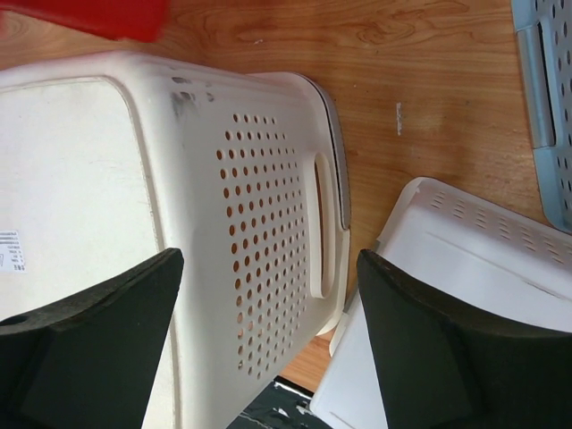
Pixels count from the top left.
[request] Tell me if the spot at pixel [434, 385] is nearer to the camera than 4 cm.
[reply] No
[request] Tell me if the spot at pixel [447, 223] is nearer to the camera than 40 cm.
[reply] Yes
[request] Tell me if the spot at pixel [407, 171] is nearer to the camera than 68 cm.
[reply] Yes
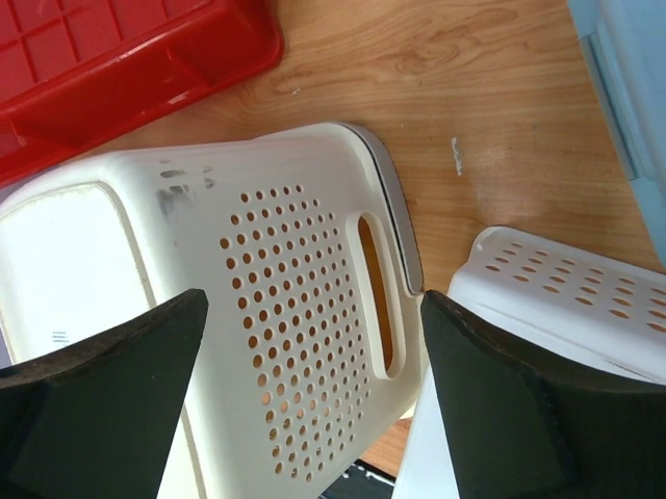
[request] Tell me if the spot at pixel [377, 247] is nearer to the camera than 18 cm.
[reply] No
[request] Tell me if the spot at pixel [617, 34] is nearer to the camera than 6 cm.
[reply] No
[request] Tell me if the spot at pixel [208, 303] is nearer to the camera than 20 cm.
[reply] Yes
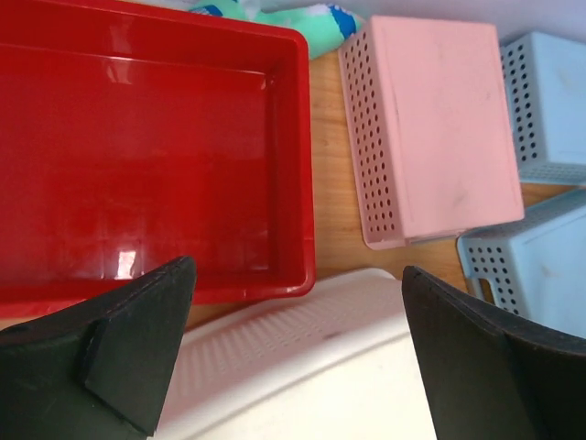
[request] Tell me if the spot at pixel [526, 278] is nearer to the camera than 20 cm.
[reply] No
[request] Tell me if the spot at pixel [56, 296] is nearer to the camera than 70 cm.
[reply] Yes
[request] Tell me if the spot at pixel [240, 152] is nearer to the camera than 110 cm.
[reply] Yes
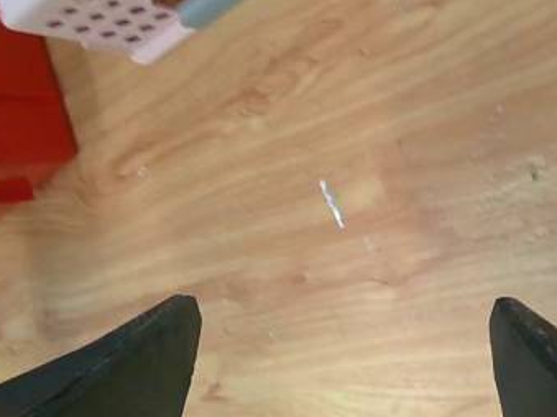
[request] Tell me if the spot at pixel [247, 278] is nearer to the camera than 90 cm.
[reply] Yes
[request] Tell me if the spot at pixel [294, 194] is nearer to the camera than 20 cm.
[reply] No
[request] Tell me if the spot at pixel [391, 100] is nearer to the camera than 60 cm.
[reply] Yes
